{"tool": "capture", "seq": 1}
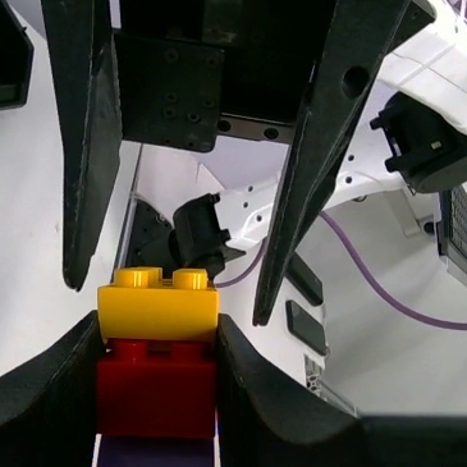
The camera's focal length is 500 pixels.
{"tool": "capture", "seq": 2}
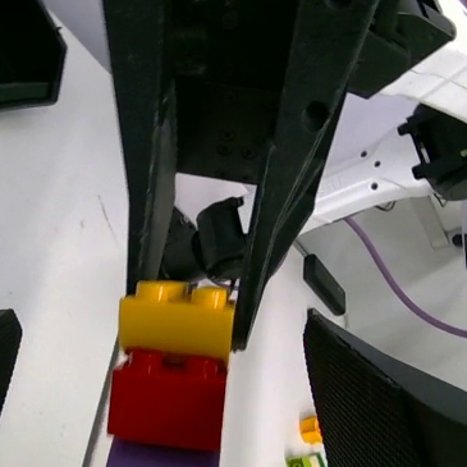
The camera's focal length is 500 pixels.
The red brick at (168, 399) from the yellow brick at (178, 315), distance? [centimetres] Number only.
2.3

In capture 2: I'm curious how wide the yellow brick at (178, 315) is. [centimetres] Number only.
2.1

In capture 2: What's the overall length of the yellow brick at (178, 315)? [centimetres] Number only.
3.2

